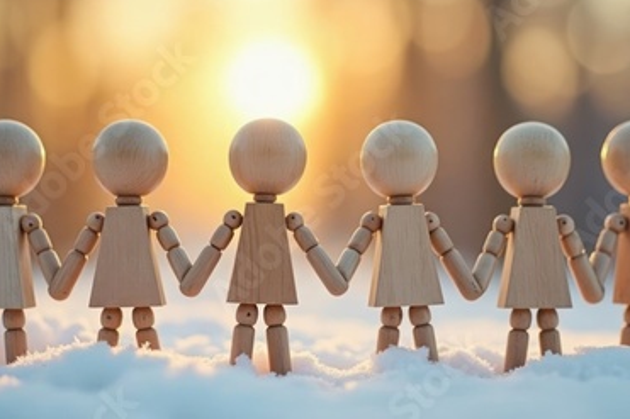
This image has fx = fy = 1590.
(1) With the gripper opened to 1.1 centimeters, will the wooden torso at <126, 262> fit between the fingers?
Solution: no
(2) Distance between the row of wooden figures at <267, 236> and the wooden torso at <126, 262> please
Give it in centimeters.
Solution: approx. 5.7 centimeters
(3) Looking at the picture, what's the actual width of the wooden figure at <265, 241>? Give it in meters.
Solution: approx. 0.056 meters
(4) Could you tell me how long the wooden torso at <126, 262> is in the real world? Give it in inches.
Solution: approx. 1.5 inches
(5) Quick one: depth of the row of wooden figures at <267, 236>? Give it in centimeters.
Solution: approx. 61.4 centimeters
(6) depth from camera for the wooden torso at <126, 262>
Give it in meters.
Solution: approx. 0.620 meters
